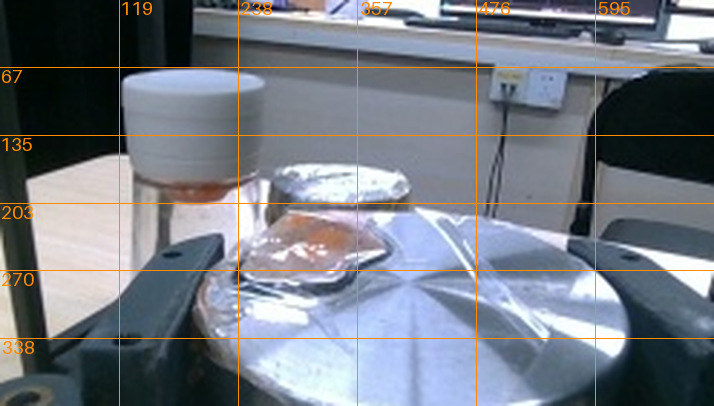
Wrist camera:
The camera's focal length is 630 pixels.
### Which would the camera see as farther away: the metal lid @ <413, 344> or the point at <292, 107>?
the point at <292, 107>

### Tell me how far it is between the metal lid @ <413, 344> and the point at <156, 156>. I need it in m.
0.175m

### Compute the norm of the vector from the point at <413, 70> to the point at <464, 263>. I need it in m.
1.668m

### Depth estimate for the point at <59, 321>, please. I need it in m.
0.368m

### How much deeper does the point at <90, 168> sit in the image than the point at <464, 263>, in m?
0.599m

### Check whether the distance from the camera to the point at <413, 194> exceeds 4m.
no

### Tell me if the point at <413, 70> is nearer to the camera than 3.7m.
yes

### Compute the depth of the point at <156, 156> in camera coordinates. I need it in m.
0.224m

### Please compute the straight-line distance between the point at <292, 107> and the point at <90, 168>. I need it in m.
1.204m

